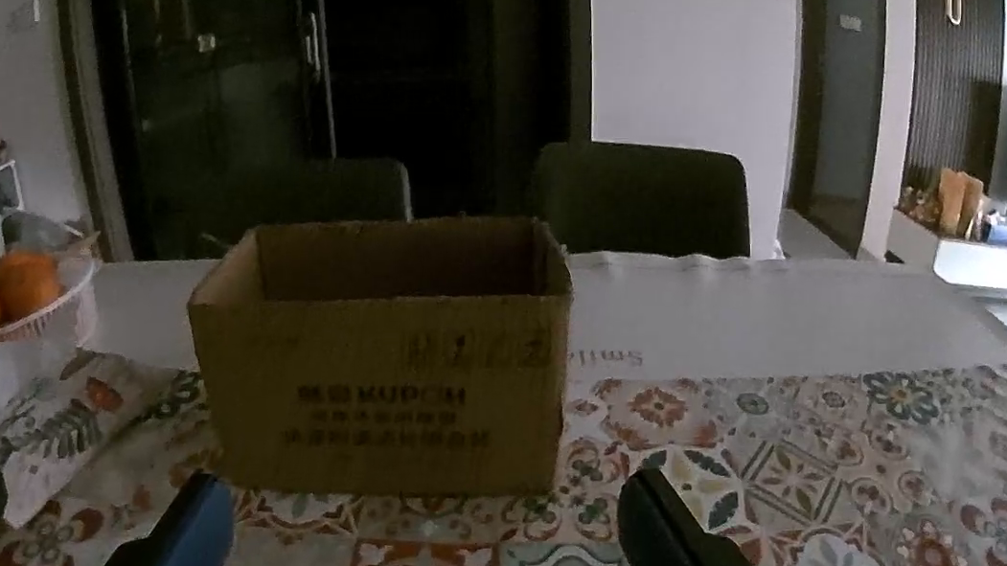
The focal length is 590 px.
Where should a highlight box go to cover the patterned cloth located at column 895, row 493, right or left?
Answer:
Right
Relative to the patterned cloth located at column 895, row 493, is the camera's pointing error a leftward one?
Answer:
Yes
